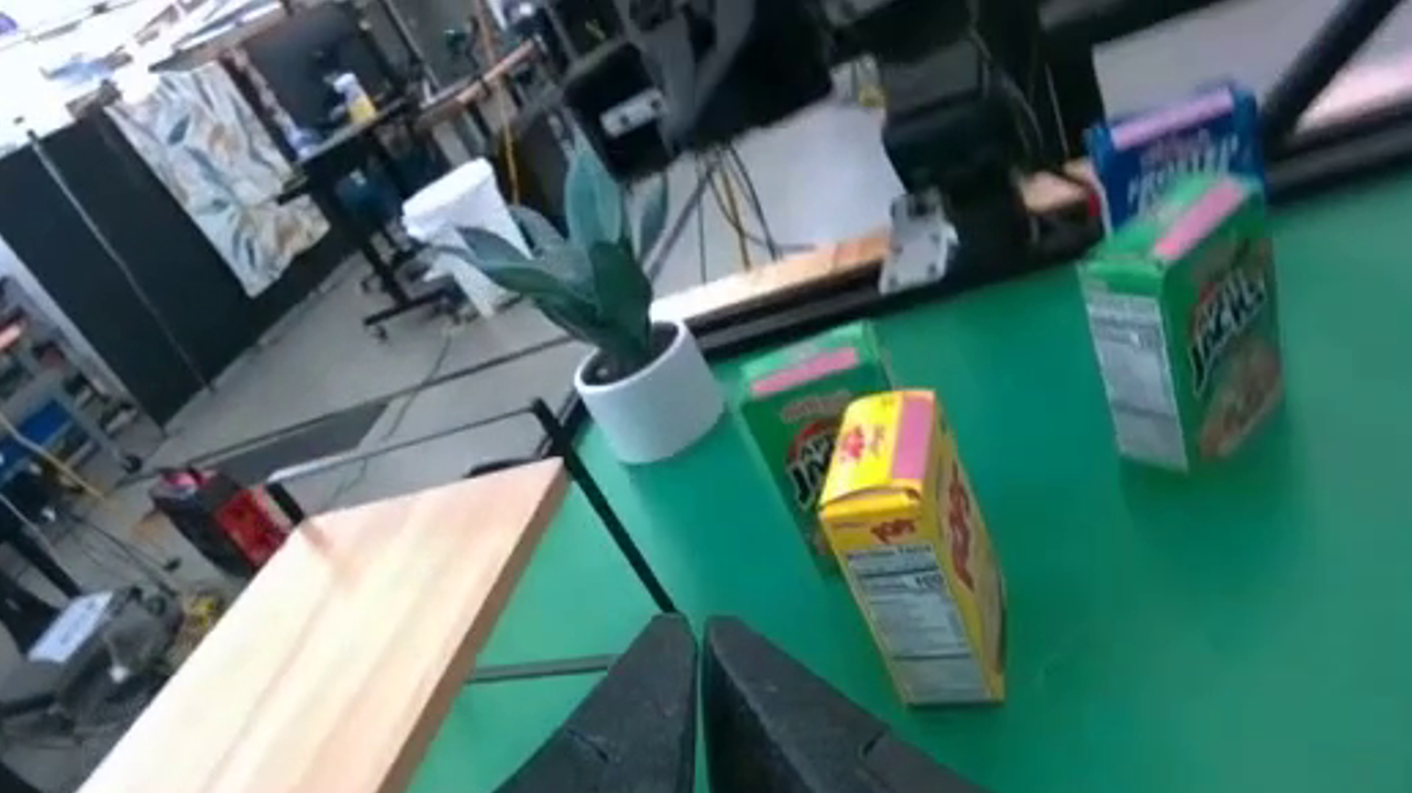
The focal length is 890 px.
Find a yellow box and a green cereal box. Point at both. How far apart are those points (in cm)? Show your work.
Yellow box: at (901, 520), depth ≈ 33.6 cm
Green cereal box: at (1183, 272), depth ≈ 37.7 cm
Offset in the image plane ≈ 17.1 cm
Depth offset = 37.7 − 33.6 = 4.1 cm
Distance = √(offset in the image plane² + depth offset²) = √(17.1² + 4.1²) = 17.6 cm
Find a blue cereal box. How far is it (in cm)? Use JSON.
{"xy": [1158, 146], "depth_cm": 46.9}
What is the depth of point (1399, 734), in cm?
30.3
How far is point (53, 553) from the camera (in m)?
3.620
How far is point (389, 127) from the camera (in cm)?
453.8
